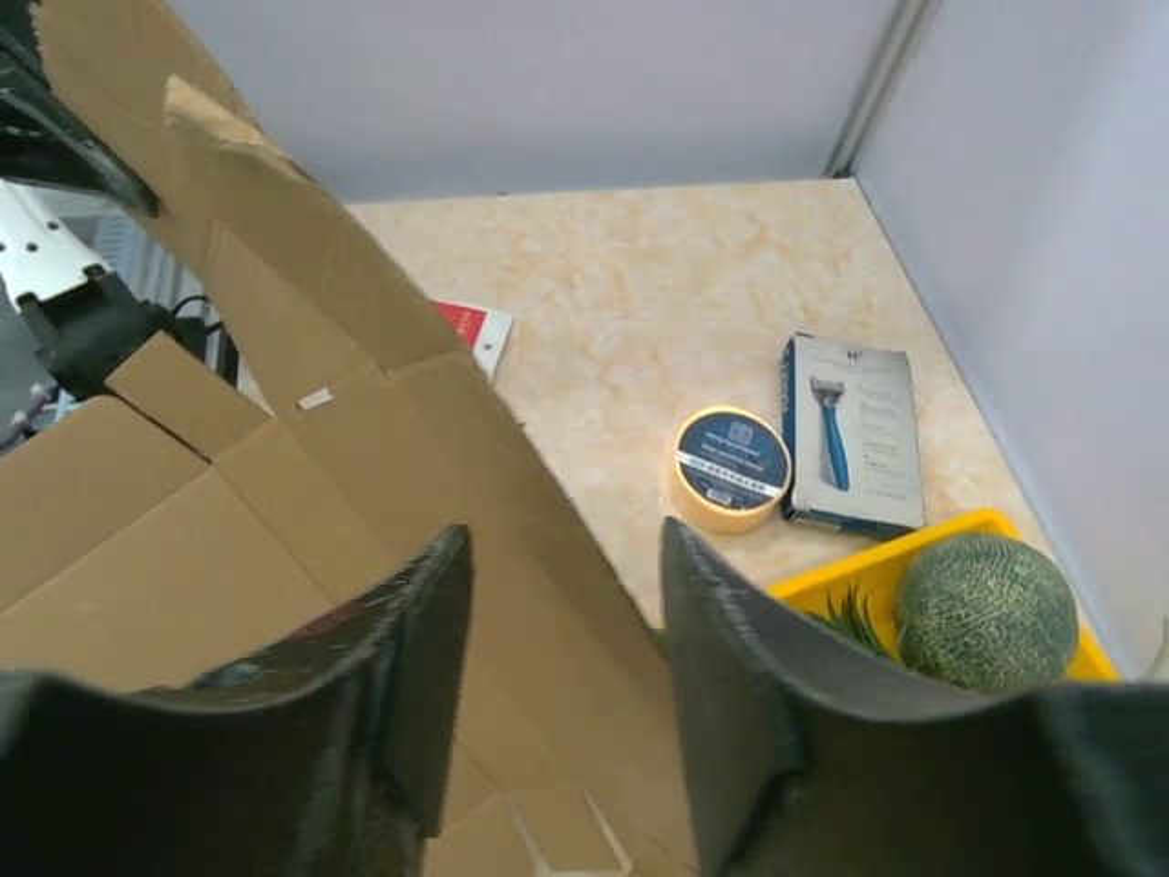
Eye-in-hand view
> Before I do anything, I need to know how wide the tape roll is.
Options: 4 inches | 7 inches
4 inches
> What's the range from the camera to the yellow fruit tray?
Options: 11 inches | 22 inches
22 inches
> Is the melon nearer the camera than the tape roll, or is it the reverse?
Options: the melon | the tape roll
the melon
